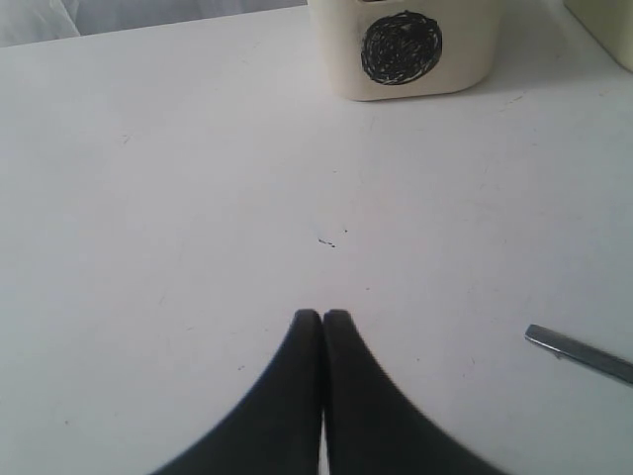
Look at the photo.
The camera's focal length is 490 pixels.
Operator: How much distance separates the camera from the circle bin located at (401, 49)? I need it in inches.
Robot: 13.9 in.
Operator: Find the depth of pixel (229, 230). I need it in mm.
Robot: 319 mm.
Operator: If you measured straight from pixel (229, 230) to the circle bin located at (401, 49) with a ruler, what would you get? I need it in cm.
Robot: 17.8 cm.
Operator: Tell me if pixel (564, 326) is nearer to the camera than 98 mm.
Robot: Nope.
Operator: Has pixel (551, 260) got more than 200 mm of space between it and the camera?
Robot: Yep.
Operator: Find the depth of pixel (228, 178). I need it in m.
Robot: 0.364 m.
